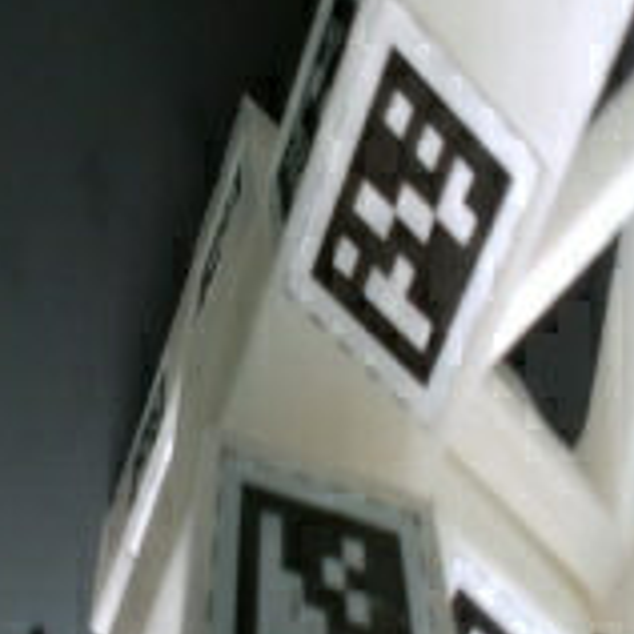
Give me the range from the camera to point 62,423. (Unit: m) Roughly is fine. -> about 0.19 meters
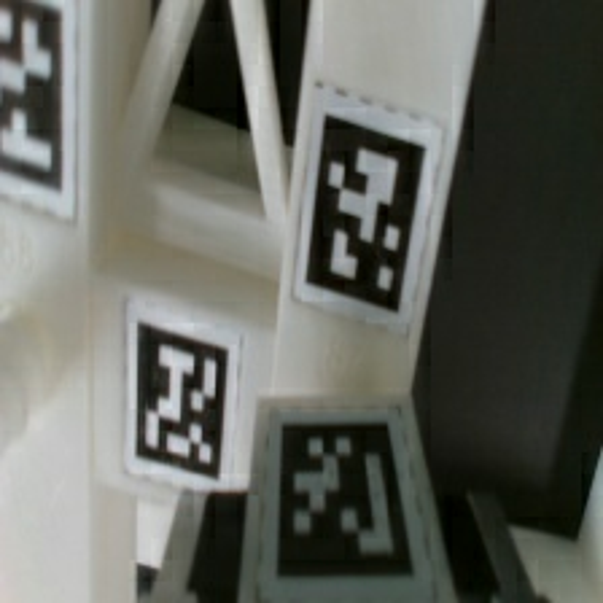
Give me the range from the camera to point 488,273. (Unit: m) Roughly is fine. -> about 0.19 meters
